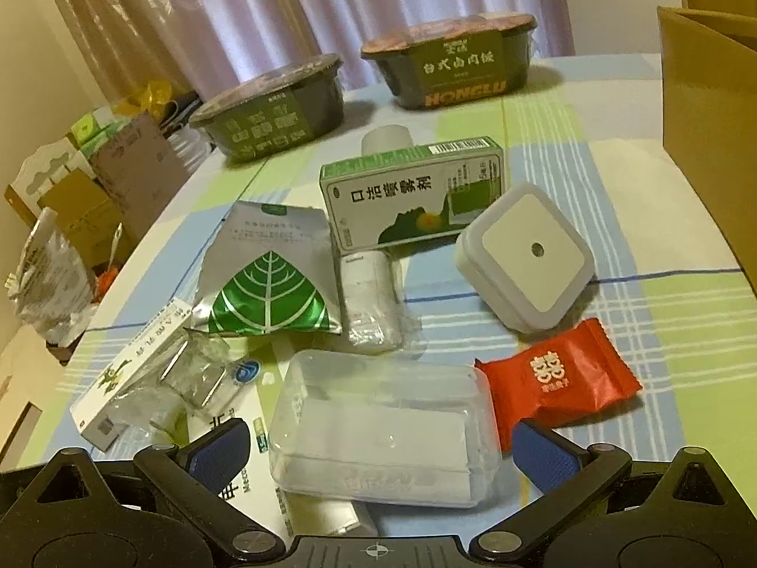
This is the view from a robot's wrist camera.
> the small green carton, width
around 6.0 centimeters
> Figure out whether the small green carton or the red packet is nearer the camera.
the red packet
